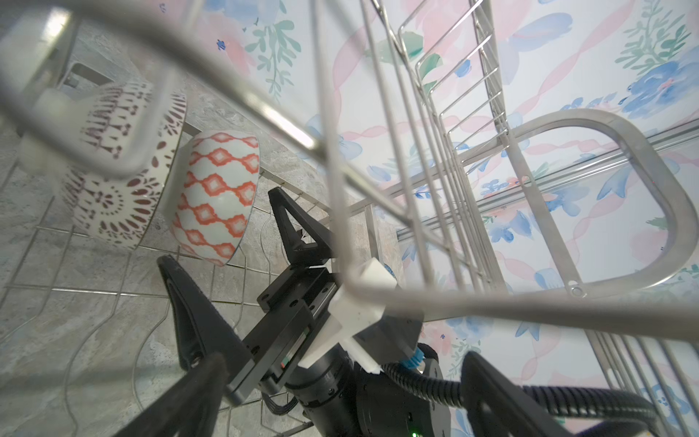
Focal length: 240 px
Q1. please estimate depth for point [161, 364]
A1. ~22.7cm

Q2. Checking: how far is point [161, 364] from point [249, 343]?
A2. ~12.7cm

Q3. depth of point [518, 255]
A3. ~70.3cm

